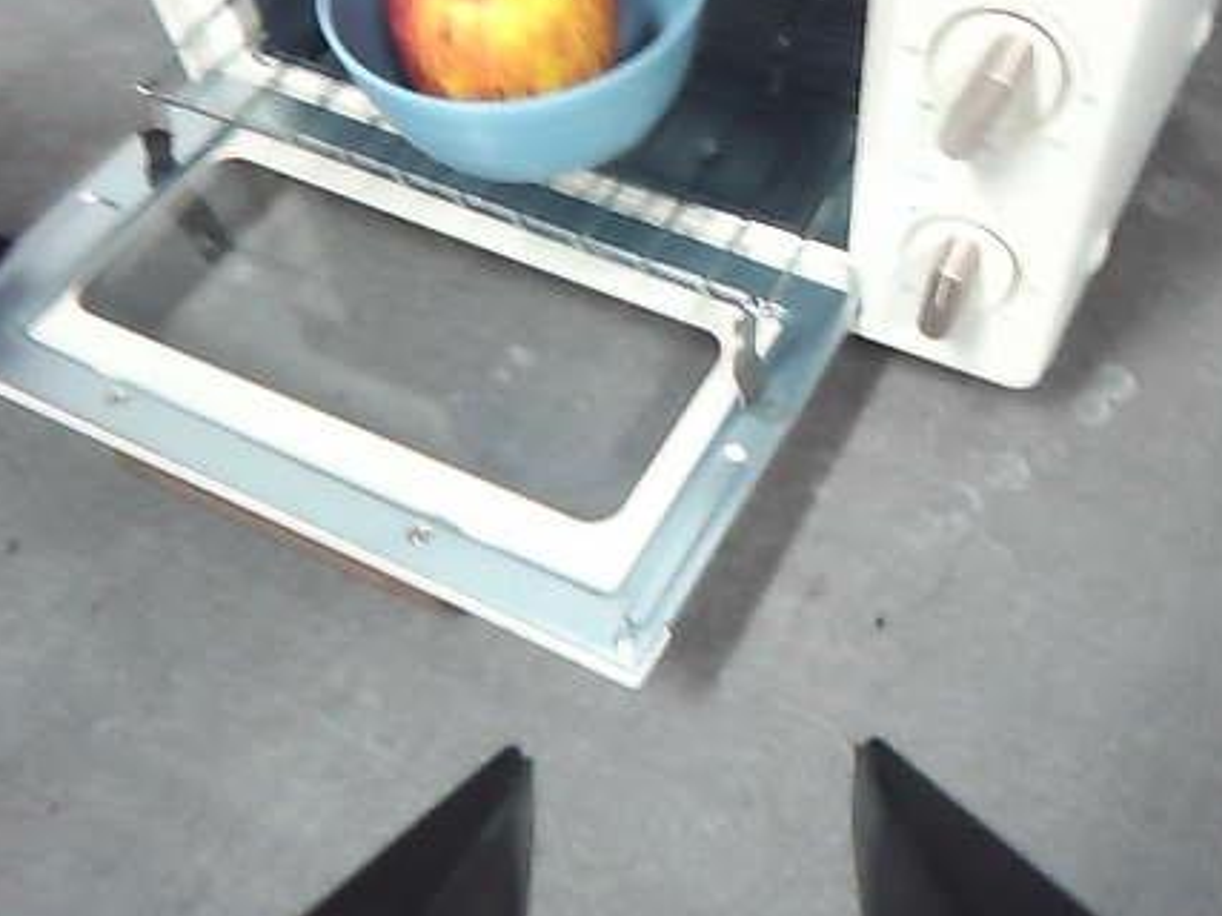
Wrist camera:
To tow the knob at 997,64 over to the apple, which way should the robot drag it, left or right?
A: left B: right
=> A
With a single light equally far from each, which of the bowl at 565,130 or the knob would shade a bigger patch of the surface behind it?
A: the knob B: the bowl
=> B
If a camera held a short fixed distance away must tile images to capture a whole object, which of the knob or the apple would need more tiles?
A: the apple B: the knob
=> A
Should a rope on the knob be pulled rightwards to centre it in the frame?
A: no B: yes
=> A
